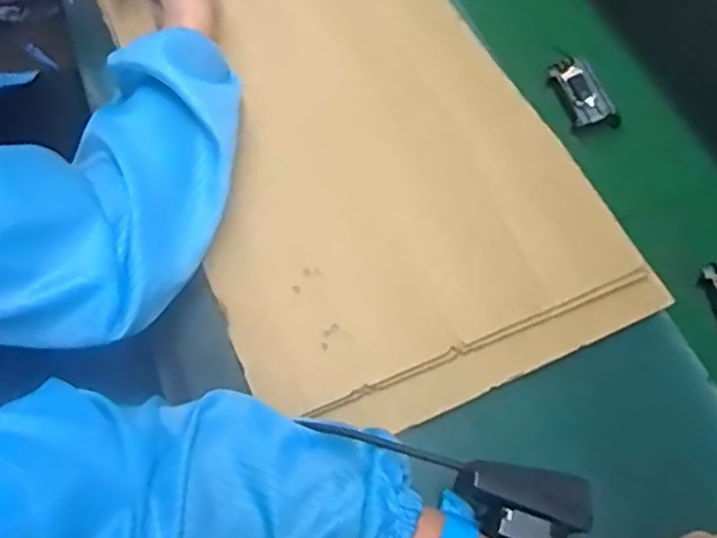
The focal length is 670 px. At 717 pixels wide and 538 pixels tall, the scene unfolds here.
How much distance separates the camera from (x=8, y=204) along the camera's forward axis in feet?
1.242

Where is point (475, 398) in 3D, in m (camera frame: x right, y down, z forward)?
(0.080, 0.090, 0.465)

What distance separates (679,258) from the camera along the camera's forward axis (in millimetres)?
526

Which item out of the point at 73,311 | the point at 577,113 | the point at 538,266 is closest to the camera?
the point at 73,311

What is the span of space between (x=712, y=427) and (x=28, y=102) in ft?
2.689

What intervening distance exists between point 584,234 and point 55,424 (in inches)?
14.66

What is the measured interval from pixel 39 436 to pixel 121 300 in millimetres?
119

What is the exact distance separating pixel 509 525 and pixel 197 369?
22.4 centimetres

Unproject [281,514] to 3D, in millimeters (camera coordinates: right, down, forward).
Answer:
(-41, 131, 358)

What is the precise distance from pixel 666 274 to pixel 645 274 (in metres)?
0.038

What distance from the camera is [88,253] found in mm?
407

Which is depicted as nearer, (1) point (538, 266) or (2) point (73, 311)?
(2) point (73, 311)

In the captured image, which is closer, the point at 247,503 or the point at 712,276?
the point at 247,503

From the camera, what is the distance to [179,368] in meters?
0.456

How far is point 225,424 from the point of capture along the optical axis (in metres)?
0.381

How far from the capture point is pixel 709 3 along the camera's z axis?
0.775 metres

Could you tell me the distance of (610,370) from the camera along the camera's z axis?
0.479m

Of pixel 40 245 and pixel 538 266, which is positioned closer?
pixel 40 245

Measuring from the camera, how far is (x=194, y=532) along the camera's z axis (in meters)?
0.355

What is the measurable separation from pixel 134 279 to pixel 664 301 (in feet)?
1.218

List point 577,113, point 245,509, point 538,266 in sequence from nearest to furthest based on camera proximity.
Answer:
point 245,509 → point 538,266 → point 577,113

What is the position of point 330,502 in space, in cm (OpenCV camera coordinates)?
(-1.5, 12.7, 36.5)

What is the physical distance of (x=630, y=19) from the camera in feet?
2.658
